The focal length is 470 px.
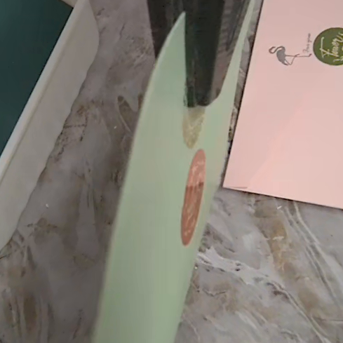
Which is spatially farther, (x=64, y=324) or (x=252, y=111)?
(x=252, y=111)

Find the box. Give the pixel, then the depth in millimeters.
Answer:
[1,191], 297 millimeters

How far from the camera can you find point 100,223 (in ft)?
1.08

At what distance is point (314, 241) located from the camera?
0.995 feet

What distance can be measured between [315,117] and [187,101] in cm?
22.2

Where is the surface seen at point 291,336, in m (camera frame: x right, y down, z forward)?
(0.068, 0.090, 0.284)

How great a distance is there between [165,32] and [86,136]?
25.0cm

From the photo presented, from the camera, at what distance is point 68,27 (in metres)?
0.32

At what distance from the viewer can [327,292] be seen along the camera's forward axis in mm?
290

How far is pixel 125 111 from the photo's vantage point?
1.195 feet

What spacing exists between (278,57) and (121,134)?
12.7 centimetres

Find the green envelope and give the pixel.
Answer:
(140, 285)

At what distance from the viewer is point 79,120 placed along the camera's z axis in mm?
369

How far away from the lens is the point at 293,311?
0.948 ft

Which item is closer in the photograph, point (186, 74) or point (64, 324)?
point (186, 74)

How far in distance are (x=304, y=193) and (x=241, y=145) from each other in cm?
5.2

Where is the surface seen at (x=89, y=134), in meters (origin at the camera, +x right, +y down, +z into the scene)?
(-0.066, -0.027, 0.362)

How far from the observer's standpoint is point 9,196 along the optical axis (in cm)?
31.0

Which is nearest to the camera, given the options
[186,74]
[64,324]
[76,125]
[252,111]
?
[186,74]
